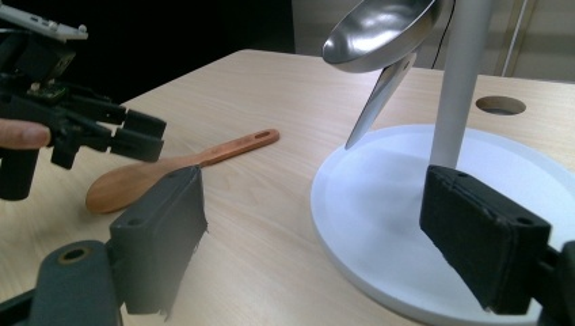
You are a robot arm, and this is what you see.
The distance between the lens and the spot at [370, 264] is 0.194 m.
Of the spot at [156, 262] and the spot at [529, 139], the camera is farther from the spot at [529, 139].
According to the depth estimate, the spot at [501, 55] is 1.196 m from the camera.
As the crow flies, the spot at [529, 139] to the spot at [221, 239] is 0.305 m.
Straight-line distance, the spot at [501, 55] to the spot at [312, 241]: 1.389 m.
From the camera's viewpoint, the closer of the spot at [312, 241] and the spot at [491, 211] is the spot at [491, 211].
